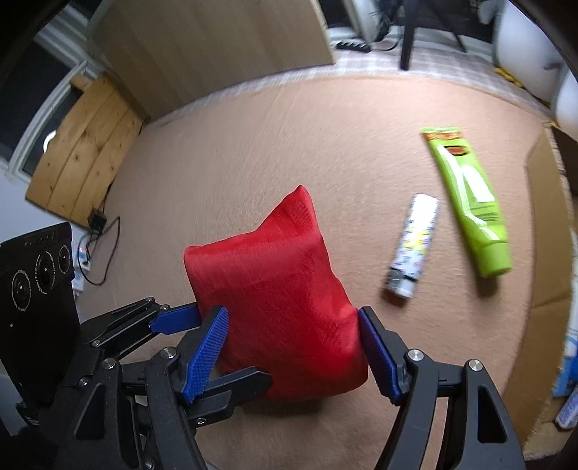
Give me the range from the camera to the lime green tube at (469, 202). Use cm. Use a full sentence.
The camera is separated from the lime green tube at (469, 202) by 13 centimetres.
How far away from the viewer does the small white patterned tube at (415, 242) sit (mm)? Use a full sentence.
In this image, the depth of the small white patterned tube at (415, 242) is roughly 145 millimetres.
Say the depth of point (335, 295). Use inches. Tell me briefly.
Point (335, 295) appears at a camera distance of 4 inches.
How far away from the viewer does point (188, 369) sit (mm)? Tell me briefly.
Along the camera's viewing axis, point (188, 369) is 65 millimetres out.
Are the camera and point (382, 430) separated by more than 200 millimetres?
No
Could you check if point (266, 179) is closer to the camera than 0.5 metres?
Yes
